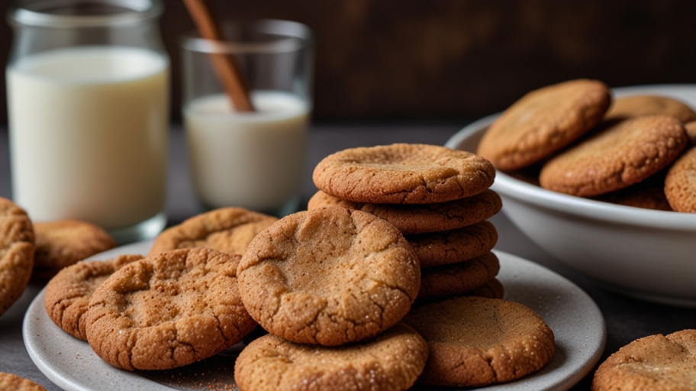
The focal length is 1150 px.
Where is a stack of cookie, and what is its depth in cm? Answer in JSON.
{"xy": [424, 209], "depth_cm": 44.1}
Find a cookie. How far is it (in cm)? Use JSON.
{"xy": [423, 212], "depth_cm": 43.9}
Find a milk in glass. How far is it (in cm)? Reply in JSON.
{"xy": [246, 150], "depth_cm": 63.7}
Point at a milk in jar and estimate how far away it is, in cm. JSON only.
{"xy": [89, 133], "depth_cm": 58.7}
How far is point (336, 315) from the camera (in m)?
0.406
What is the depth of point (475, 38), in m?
0.850
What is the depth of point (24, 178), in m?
0.603
